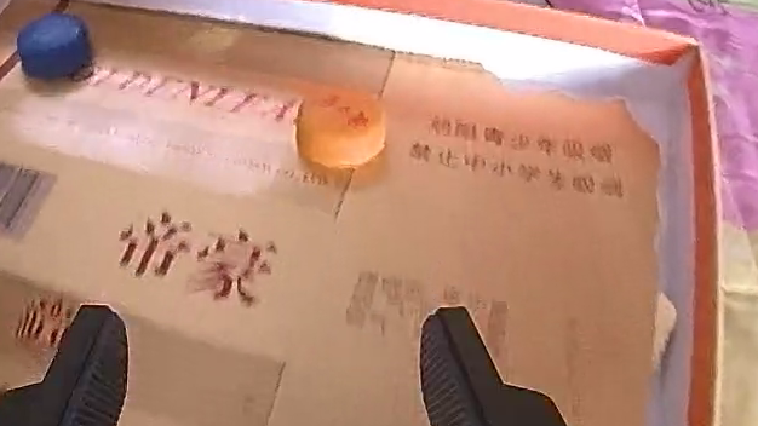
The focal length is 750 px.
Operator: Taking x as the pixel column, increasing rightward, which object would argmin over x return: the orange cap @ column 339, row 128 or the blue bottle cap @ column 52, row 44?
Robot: the blue bottle cap
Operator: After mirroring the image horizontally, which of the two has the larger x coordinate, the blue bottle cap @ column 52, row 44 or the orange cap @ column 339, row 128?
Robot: the blue bottle cap
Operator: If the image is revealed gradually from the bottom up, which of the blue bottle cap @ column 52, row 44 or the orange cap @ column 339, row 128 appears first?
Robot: the orange cap
